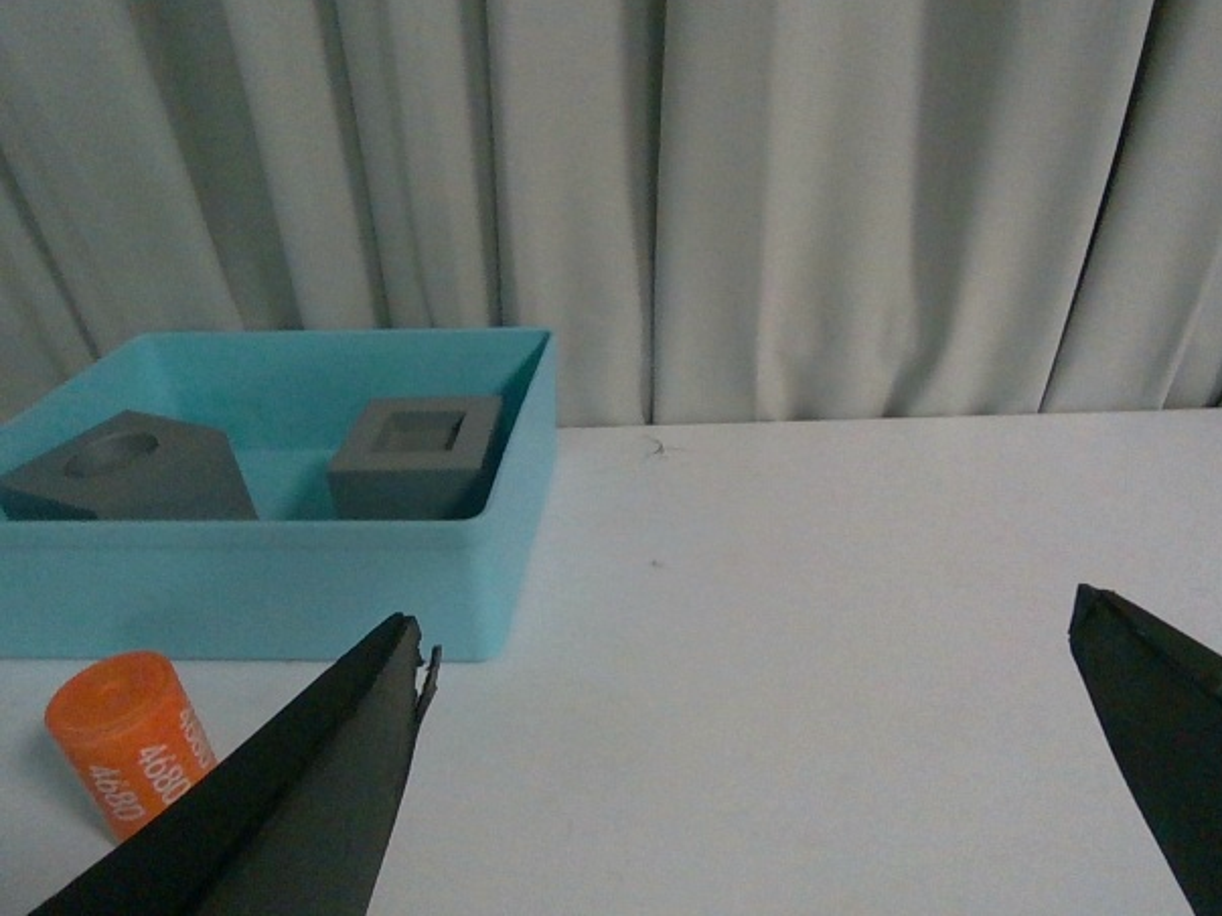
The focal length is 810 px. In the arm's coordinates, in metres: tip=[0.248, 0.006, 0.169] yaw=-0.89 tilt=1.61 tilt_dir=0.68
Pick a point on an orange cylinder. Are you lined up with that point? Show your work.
Orange cylinder: pixel (128, 732)
Where the gripper would land, going straight down: below the picture
Error right in the picture ≈ -0.223 m
Error up in the picture ≈ 0.151 m
Picture right, in the arm's axes = (cos(yaw), sin(yaw)) = (cos(-0.89), sin(-0.89)) = (0.629, -0.777)
Picture up, in the arm's axes = (-sin(yaw), cos(yaw)) = (0.777, 0.629)
Move = error right * picture right + error up * picture up = -0.223 * (0.629, -0.777) + 0.151 * (0.777, 0.629) = (-0.023, 0.268) m
Goal = tip + move = (0.248, 0.006) + (-0.023, 0.268) = (0.225, 0.274) m
Distance to move = sqrt((-0.023)^2 + 0.268^2) = 0.269 m
Lined up (within 0.02 m)? 0.269 >= 0.02, so no
